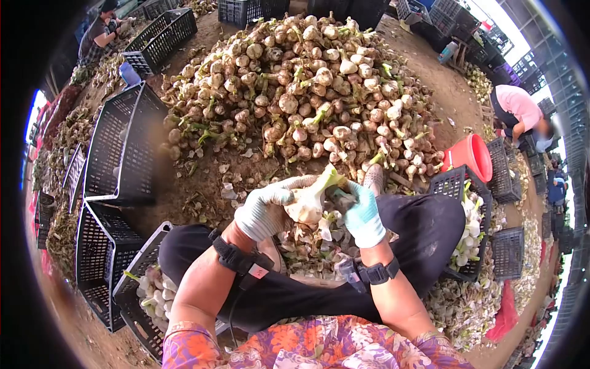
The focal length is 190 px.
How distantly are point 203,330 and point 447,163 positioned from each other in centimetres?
108.5

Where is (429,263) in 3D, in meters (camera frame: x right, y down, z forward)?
(0.227, 0.142, 0.295)

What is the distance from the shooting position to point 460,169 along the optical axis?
2.025 ft

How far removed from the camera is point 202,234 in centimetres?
26.1

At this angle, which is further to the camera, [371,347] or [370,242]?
[370,242]

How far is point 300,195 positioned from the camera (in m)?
0.253

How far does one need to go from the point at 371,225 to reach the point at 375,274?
82 millimetres

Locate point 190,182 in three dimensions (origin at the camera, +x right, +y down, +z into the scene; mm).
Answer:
(-447, -26, 589)

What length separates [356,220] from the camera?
0.905 feet

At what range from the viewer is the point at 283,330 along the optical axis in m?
0.237

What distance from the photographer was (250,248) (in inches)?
11.05

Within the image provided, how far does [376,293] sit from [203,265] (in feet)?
0.933

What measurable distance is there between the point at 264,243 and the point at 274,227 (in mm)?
299

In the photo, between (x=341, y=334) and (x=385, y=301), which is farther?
(x=385, y=301)

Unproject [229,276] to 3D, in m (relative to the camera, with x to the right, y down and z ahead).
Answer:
(-0.132, 0.139, 0.260)

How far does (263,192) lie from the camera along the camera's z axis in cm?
25.3

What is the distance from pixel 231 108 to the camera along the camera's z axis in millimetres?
572

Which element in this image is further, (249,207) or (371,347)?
(249,207)

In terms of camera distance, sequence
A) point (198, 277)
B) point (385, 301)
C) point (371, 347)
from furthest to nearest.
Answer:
point (385, 301), point (198, 277), point (371, 347)

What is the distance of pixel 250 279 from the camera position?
278 mm

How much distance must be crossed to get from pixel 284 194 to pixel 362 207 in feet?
0.391

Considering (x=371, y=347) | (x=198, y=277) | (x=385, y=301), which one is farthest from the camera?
(x=385, y=301)

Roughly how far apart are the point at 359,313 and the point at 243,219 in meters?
0.318
